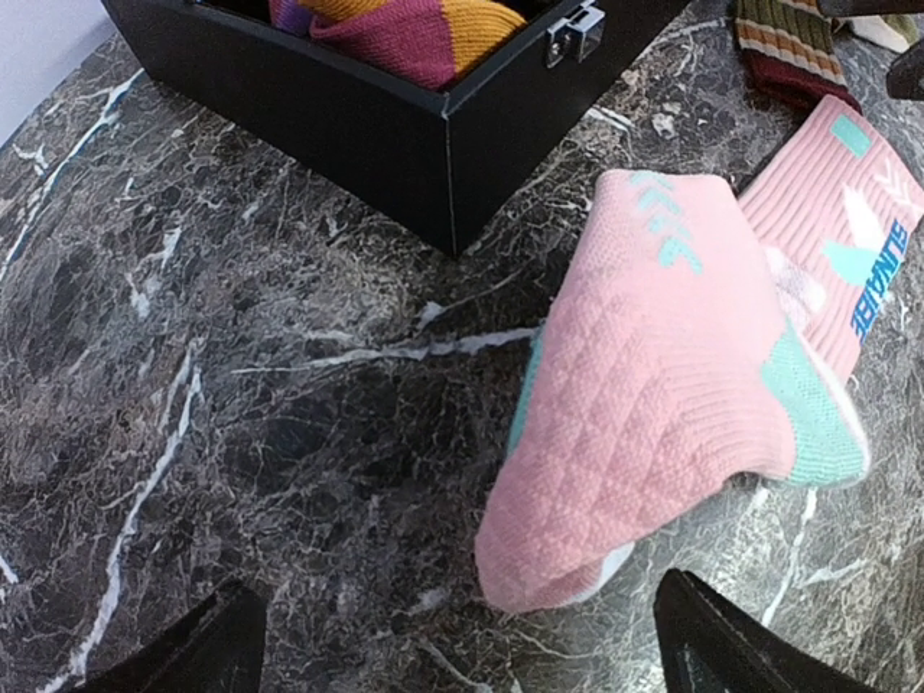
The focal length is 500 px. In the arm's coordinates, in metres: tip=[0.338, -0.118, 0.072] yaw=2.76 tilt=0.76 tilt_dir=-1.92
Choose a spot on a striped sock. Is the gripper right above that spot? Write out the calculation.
Striped sock: at (784, 36)
Spot straight below the gripper: (467, 577)
Gap right in the picture ~ 0.208 m
Gap up in the picture ~ 0.273 m
Picture right, in the arm's axes = (cos(yaw), sin(yaw)) = (cos(2.76), sin(2.76)) = (-0.928, 0.372)
Picture up, in the arm's axes = (-sin(yaw), cos(yaw)) = (-0.372, -0.928)
Move = gap right * picture right + gap up * picture up = 0.208 * (-0.928, 0.372) + 0.273 * (-0.372, -0.928) = (-0.295, -0.176) m
Target = tip + move = (0.338, -0.118) + (-0.295, -0.176) = (0.043, -0.294) m
Length of the move = sqrt((-0.295)**2 + (-0.176)**2) = 0.344 m
Lined up (within 0.02 m)? 0.344 >= 0.02, so no
